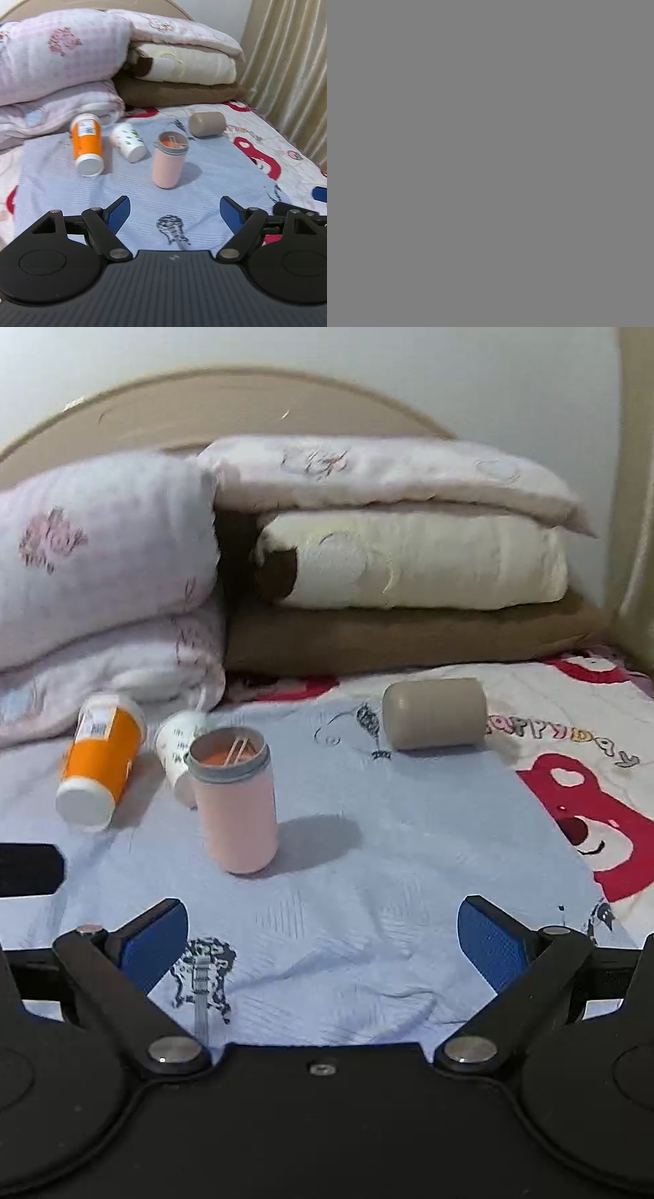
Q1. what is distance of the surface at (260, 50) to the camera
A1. Approx. 104.0 cm

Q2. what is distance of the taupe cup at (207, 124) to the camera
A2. Approx. 55.1 cm

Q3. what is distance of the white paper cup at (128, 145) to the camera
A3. Approx. 42.5 cm

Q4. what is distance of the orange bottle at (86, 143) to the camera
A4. Approx. 37.5 cm

